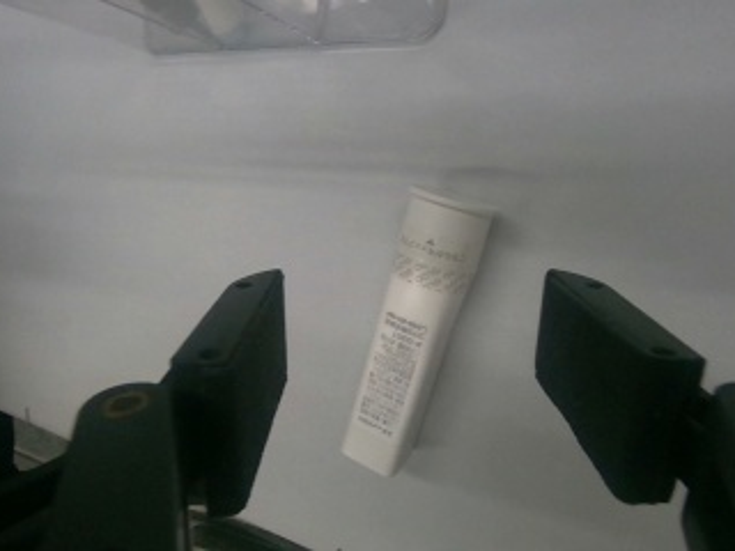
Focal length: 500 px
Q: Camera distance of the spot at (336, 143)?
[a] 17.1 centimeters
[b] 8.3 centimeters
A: [a]
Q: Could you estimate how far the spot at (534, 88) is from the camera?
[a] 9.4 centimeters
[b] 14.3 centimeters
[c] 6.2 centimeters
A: [b]
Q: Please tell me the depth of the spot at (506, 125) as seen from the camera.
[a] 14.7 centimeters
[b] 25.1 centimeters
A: [a]
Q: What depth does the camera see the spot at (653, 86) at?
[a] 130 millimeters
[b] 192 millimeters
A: [a]
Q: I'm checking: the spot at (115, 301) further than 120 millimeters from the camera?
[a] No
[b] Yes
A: [b]
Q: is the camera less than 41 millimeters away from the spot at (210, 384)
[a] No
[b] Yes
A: [a]
